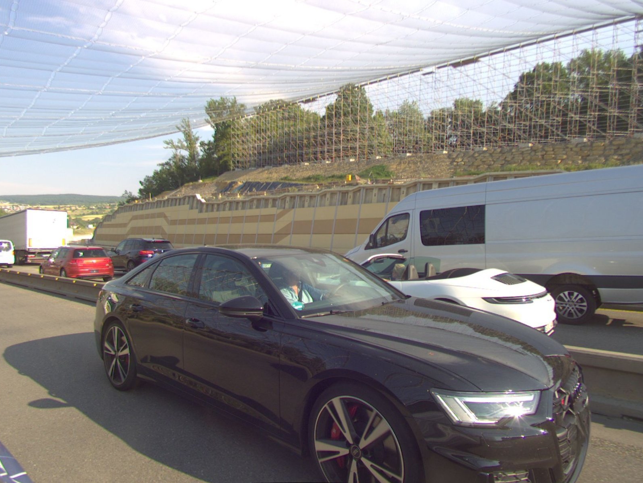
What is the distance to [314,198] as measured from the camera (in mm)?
73805

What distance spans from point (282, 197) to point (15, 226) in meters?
50.7

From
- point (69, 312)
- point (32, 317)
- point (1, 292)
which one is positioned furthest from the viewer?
point (1, 292)

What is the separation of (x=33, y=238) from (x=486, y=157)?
67.1 meters

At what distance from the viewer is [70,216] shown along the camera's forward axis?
2980 cm

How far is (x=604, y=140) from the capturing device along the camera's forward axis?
200 ft

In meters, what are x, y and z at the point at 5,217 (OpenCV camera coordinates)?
(-26.32, -1.91, 32.30)

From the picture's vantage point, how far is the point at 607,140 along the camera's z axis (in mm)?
60875

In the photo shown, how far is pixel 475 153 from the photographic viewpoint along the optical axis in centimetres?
7369

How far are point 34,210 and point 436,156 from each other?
6696cm

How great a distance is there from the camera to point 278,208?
78.6 metres

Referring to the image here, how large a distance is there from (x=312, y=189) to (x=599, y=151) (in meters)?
45.4

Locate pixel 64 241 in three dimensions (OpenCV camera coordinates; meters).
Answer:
(-19.67, 0.01, 29.83)

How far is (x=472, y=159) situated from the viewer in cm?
7257

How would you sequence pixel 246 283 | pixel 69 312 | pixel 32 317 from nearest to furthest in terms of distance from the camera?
pixel 246 283 → pixel 32 317 → pixel 69 312

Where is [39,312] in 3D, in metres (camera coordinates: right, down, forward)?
(-6.28, 1.53, 8.67)

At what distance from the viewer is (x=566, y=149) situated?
6348cm

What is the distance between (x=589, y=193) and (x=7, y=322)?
11.0 metres

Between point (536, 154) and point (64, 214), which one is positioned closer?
point (64, 214)

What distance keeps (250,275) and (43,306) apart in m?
7.50

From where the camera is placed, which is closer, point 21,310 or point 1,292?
point 21,310

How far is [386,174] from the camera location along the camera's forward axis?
80250 millimetres

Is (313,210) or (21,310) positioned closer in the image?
(21,310)
